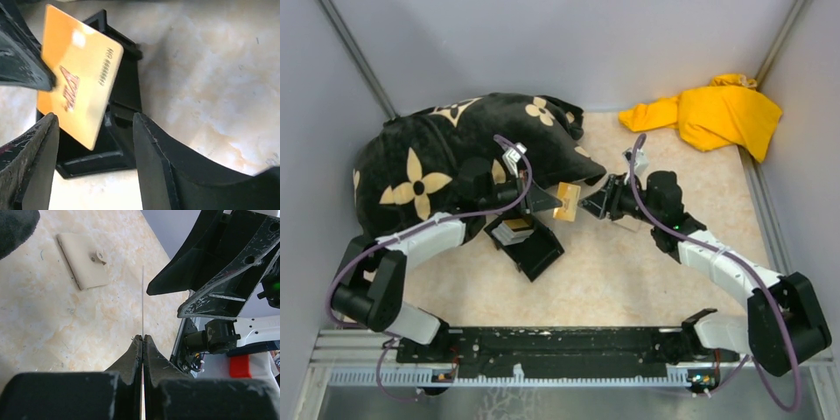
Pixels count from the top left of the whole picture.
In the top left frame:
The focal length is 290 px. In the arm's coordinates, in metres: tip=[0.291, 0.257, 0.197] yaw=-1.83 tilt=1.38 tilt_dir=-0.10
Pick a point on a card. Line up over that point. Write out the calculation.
Card: at (79, 77)
Where the gripper would land: (218, 164)
Error right in the picture ≈ -0.016 m
Error up in the picture ≈ 0.029 m
Picture right, in the arm's axes = (cos(yaw), sin(yaw)) = (cos(-1.83), sin(-1.83)) = (-0.256, -0.967)
Picture up, in the arm's axes = (-sin(yaw), cos(yaw)) = (0.967, -0.256)
Move = error right * picture right + error up * picture up = -0.016 * (-0.256, -0.967) + 0.029 * (0.967, -0.256) = (0.032, 0.008) m
New position = tip + move = (0.291, 0.257) + (0.032, 0.008) = (0.323, 0.265) m
Distance to move = sqrt(0.032^2 + 0.008^2) = 0.033 m
Lined up before the move (within 0.02 m)? 0.033 >= 0.02, so no
